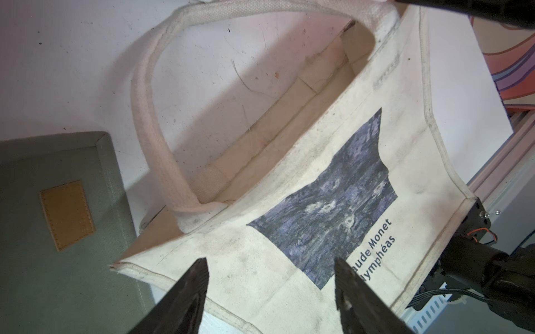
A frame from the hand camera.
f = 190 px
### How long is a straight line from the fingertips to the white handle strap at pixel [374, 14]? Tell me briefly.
Looks like 175 mm.

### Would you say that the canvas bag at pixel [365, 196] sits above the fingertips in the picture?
Yep.

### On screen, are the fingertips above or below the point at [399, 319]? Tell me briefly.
The fingertips appear above the point at [399, 319] in the photo.

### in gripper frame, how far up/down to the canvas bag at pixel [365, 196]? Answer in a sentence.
It's 72 mm down.

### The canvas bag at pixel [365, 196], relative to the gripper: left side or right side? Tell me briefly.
The canvas bag at pixel [365, 196]? right.

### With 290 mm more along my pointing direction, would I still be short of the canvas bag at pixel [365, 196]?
nope

